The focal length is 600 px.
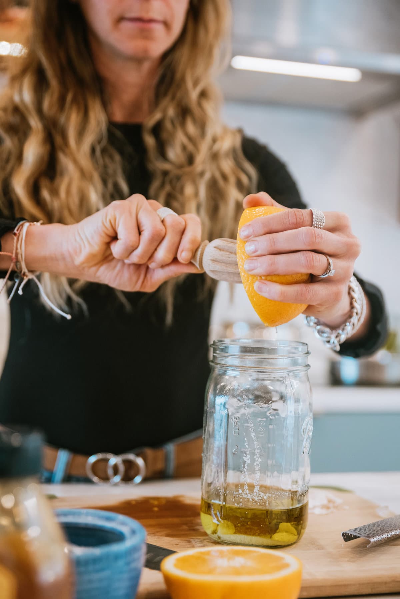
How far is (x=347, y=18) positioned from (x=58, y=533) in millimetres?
2077

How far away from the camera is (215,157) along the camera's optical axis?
4.08 feet

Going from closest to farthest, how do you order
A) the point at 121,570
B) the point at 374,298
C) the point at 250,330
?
the point at 121,570
the point at 374,298
the point at 250,330

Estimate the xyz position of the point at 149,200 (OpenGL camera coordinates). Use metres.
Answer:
(-0.07, 0.14, -0.83)

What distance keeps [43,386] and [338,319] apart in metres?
0.58

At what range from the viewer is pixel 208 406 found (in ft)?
2.35

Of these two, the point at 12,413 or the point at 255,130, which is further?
the point at 255,130

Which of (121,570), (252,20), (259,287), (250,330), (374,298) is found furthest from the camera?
(250,330)

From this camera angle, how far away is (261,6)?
6.46 ft

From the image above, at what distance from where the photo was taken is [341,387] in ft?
7.46

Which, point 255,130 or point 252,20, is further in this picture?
point 255,130

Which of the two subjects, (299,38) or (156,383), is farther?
(299,38)

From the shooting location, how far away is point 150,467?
100 cm

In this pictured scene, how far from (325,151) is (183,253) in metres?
2.20

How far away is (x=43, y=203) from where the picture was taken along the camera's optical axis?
1133 millimetres

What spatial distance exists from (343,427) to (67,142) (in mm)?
1476

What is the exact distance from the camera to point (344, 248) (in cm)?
71

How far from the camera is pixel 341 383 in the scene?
2373mm

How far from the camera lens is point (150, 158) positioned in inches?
47.8

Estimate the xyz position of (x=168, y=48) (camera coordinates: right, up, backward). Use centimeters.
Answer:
(-7, 52, -124)

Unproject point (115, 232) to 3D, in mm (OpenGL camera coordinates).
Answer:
(-110, 87, -773)

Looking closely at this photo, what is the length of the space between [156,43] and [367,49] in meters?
1.20

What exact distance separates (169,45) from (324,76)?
1.18 m
